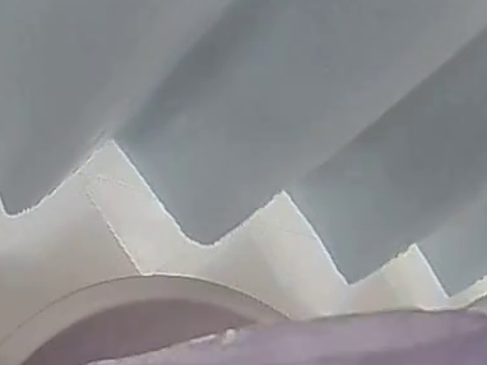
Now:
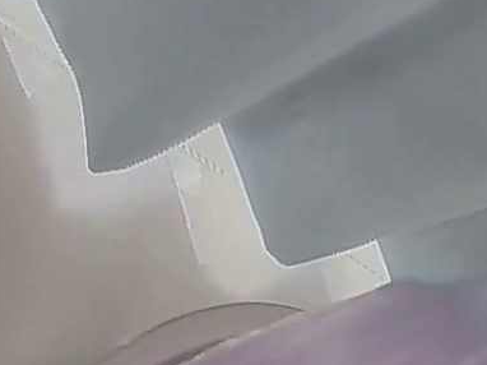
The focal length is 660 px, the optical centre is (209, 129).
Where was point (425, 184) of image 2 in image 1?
[296, 136]
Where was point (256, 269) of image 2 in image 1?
[183, 254]
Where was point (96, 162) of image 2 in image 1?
[12, 206]
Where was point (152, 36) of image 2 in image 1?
[18, 86]
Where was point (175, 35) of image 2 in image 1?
[35, 79]
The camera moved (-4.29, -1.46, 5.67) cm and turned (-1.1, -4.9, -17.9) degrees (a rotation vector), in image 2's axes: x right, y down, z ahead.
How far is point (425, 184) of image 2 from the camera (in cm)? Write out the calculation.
Same point in image 1: (296, 136)
Lens distortion: too large to triangulate
Estimated depth ≈ 44.5 cm
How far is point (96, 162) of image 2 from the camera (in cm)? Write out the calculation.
Same point in image 1: (12, 206)
Lens distortion: too large to triangulate
Estimated depth ≈ 45.1 cm
